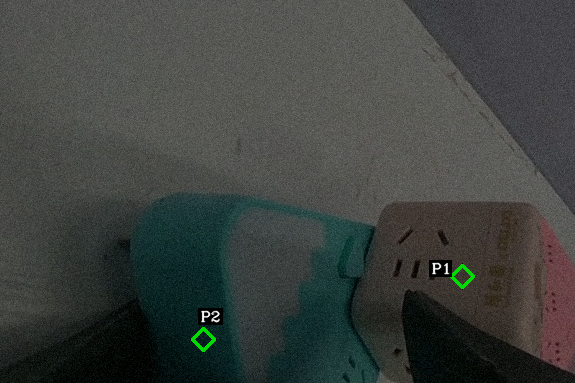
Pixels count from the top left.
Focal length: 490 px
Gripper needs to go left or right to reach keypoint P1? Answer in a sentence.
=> The lateral correction needed for keypoint P1 is to the right.
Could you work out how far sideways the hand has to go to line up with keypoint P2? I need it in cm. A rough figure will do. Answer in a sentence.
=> The left/right gap between the gripper fingers and keypoint P2 measures 2 cm left.
